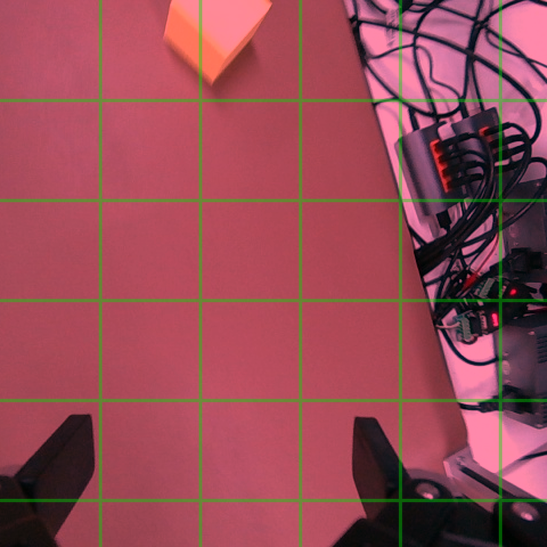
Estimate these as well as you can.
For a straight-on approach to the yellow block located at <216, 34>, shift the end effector 1.8 cm left and 24.7 cm up.
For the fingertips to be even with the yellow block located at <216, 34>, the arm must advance 22.5 cm.
